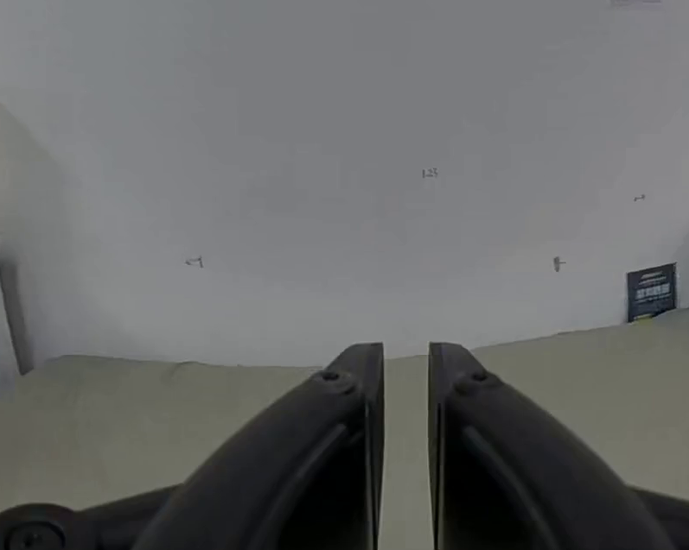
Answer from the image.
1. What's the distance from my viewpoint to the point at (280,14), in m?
around 1.160 m
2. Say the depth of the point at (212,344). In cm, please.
around 137.5 cm
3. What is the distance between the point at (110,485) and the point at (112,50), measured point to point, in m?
around 1.104 m
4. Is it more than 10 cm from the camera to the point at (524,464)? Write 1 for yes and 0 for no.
0
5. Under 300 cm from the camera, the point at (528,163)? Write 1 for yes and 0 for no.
1
